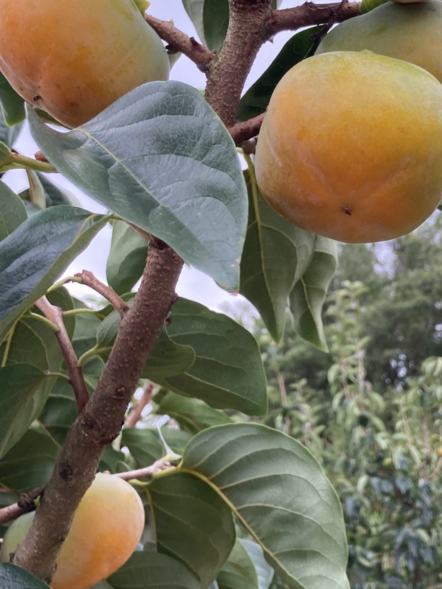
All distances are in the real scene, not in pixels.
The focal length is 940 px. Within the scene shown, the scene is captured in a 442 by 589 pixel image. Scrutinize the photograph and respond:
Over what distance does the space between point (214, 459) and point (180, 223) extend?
19.2 inches

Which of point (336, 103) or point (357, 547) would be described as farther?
point (357, 547)

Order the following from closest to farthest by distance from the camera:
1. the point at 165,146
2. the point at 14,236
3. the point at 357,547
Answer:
the point at 165,146 → the point at 14,236 → the point at 357,547

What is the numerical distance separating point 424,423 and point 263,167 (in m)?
6.61

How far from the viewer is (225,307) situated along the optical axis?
15.8 m

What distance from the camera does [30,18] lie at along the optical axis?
0.53 m

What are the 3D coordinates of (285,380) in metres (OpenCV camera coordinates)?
(1.31, 1.71, 19.24)

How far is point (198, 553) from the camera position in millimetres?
911

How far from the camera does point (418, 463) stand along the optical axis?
6.03 m

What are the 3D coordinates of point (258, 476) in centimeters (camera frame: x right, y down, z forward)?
(3, 16, 82)

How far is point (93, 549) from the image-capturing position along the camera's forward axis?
2.48ft

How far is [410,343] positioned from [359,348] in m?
16.5

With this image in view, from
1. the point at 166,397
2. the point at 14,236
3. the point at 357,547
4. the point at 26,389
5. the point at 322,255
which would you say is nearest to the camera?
the point at 14,236

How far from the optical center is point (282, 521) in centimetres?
81

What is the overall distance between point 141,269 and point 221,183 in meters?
0.52

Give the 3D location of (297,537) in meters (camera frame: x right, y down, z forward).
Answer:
(0.06, 0.20, 0.79)

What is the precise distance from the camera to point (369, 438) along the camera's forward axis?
607 cm

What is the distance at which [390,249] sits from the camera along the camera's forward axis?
906 inches

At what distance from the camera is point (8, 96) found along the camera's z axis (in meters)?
0.78

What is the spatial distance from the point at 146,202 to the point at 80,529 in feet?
1.39

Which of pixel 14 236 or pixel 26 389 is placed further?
pixel 26 389

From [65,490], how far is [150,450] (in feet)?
1.38

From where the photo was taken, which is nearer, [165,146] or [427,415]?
[165,146]
